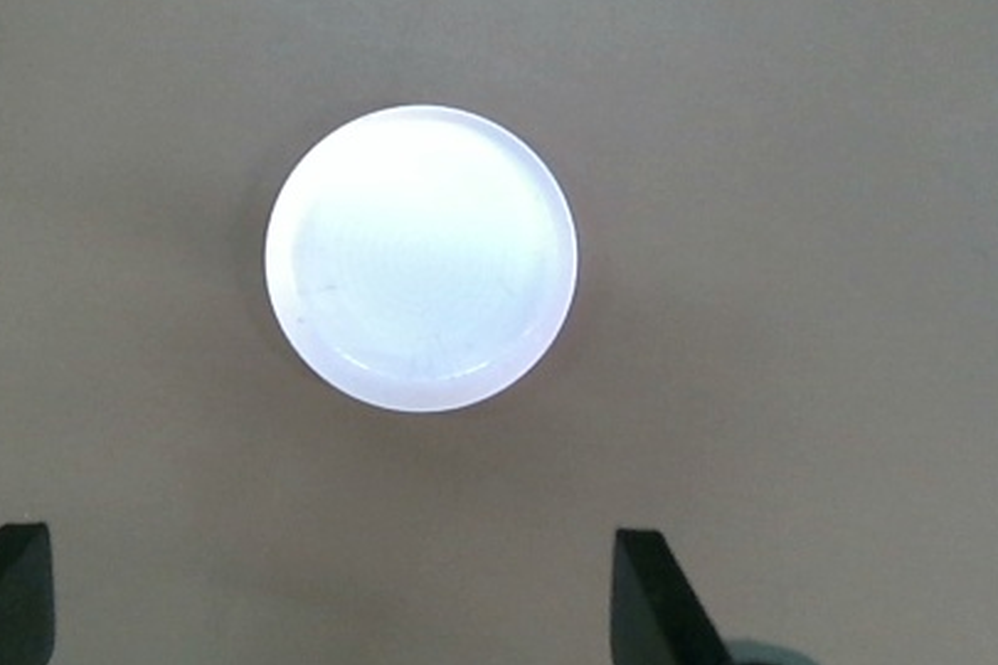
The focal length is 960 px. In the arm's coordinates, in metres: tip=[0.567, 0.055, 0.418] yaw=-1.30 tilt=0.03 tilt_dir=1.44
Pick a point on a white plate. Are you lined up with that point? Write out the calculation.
White plate: pixel (417, 257)
Going straight down, the gripper lands at: (397, 232)
Offset right in the image ≈ 0.012 m
Offset up in the image ≈ -0.016 m
Image right, in the arm's axes = (cos(yaw), sin(yaw)) = (cos(-1.30), sin(-1.30)) = (0.267, -0.964)
Image up, in the arm's axes = (-sin(yaw), cos(yaw)) = (0.964, 0.267)
Move = offset right · image right + offset up · image up = 0.012 · (0.267, -0.964) + (-0.016) · (0.964, 0.267) = (-0.012, -0.016) m
Target = tip + move = (0.567, 0.055) + (-0.012, -0.016) = (0.555, 0.039) m
Length of the move = √((-0.012)² + (-0.016)²) = 0.02000 m
Lined up (within 0.02 m)? 0.02000 ≥ 0.02, so no
